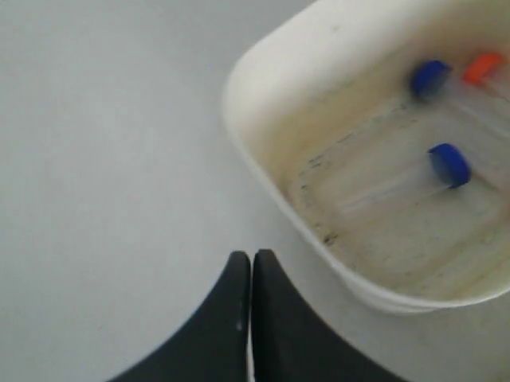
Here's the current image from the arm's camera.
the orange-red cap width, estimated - 1.8 centimetres
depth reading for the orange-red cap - 34.2 centimetres
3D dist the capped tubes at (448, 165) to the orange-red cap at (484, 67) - 10.2 centimetres
